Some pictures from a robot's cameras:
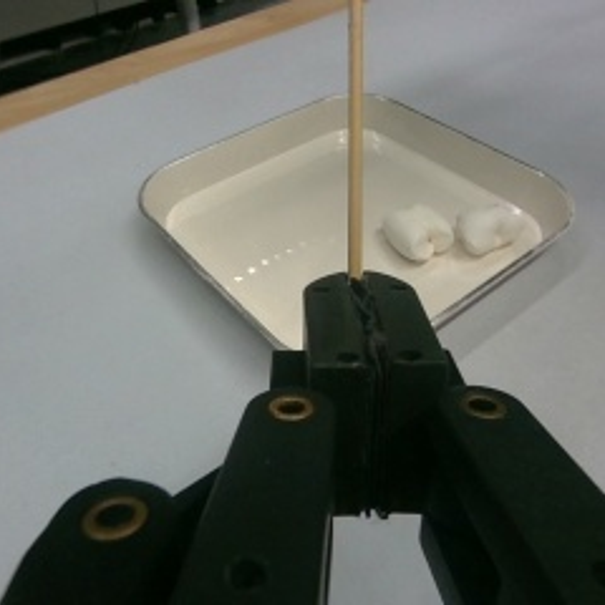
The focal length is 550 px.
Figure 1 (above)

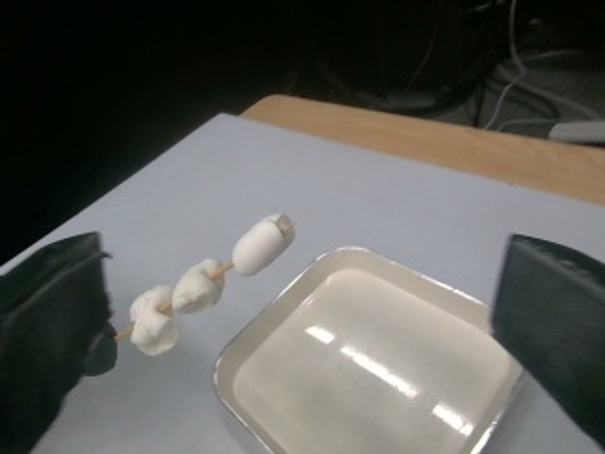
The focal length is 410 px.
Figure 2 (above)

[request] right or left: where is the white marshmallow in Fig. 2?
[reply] left
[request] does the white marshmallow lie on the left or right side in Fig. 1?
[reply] right
